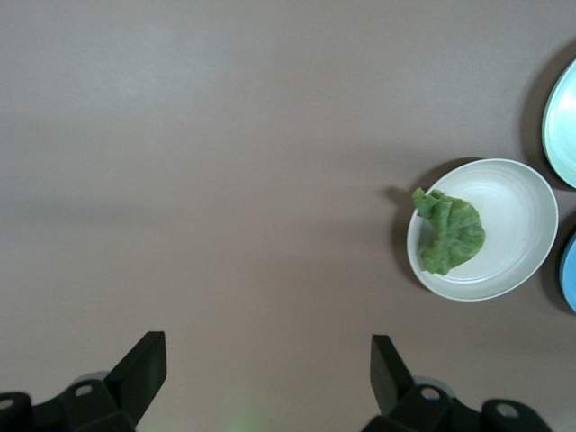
Q: Tell me how to nudge the arm so it's aiming right at the wrinkled green lettuce. (Unit: inches) Positive means right and down.
A: [9.4, -0.5]
